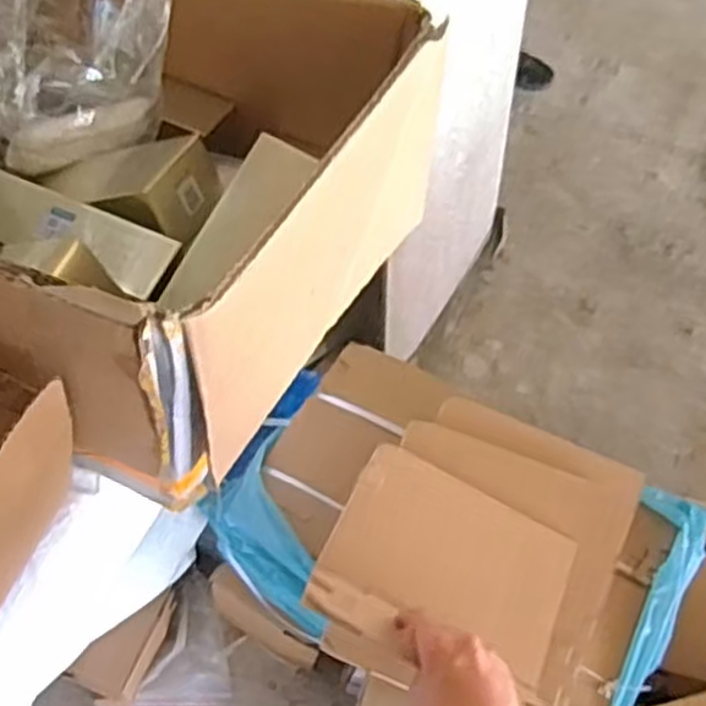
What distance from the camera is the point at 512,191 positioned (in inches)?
70.57

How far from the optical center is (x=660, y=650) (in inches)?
32.47

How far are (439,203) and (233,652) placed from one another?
766 mm

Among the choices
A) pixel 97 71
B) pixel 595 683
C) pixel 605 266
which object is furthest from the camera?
pixel 605 266

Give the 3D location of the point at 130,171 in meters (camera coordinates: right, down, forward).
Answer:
(-0.175, -0.140, 0.647)

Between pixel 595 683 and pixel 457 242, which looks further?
pixel 457 242

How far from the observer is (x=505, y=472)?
84.4cm

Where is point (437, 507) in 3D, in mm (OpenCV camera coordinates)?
(78, 148, 797)

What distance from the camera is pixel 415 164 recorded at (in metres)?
0.662

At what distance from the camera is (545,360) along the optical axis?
5.117 feet

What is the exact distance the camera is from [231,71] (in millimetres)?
720

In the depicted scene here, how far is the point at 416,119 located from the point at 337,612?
0.365 m

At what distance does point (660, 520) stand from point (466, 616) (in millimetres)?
272

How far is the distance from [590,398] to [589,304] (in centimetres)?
21.9

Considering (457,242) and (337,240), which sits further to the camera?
(457,242)

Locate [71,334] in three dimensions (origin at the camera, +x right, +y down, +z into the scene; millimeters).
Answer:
(-151, -10, 430)

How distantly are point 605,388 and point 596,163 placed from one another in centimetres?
57.6

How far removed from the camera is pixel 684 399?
5.070ft

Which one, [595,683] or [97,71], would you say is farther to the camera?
[595,683]

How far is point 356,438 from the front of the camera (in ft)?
3.010

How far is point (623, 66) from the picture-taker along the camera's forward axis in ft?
7.091

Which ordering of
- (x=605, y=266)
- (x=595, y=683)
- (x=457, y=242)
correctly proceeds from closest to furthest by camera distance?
1. (x=595, y=683)
2. (x=457, y=242)
3. (x=605, y=266)

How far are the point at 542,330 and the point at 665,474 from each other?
12.97 inches
